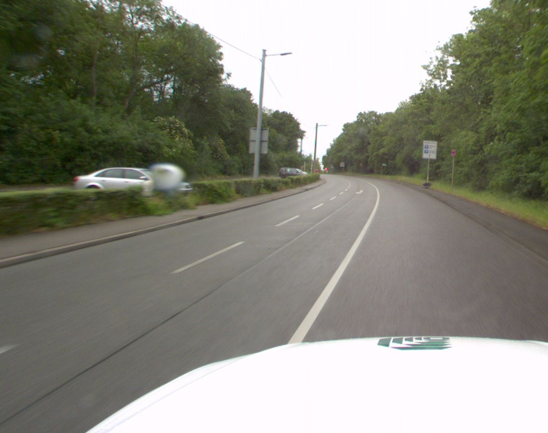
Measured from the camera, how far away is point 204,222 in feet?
50.0

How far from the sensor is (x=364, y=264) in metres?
7.22

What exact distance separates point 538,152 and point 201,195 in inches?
572

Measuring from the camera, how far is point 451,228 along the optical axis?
11146 millimetres

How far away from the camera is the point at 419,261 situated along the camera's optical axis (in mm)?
7252

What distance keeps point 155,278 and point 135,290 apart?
26.8 inches

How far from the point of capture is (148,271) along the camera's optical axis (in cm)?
797

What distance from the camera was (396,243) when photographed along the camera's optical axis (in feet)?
30.2

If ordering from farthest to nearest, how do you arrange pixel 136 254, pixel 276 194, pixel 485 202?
pixel 276 194, pixel 485 202, pixel 136 254

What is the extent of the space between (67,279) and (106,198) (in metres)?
7.07

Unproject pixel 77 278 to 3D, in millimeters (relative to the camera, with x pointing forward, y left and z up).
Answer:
(7951, 2739, -861)

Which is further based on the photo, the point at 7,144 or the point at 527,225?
the point at 7,144

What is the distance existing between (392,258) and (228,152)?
69.1m

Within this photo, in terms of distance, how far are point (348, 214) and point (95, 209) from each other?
7.49m

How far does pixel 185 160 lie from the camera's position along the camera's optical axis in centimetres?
5063

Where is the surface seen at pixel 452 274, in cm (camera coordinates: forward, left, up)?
(625, -265, -89)

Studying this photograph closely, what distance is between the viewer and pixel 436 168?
1995 inches

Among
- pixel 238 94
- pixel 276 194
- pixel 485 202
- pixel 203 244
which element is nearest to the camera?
pixel 203 244

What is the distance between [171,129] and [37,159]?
1586cm

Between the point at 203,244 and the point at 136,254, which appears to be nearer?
the point at 136,254

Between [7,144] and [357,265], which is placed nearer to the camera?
[357,265]

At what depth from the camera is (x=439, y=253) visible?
7.79m

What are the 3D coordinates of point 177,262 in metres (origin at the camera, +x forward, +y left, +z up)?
(8.68, 1.51, -0.75)
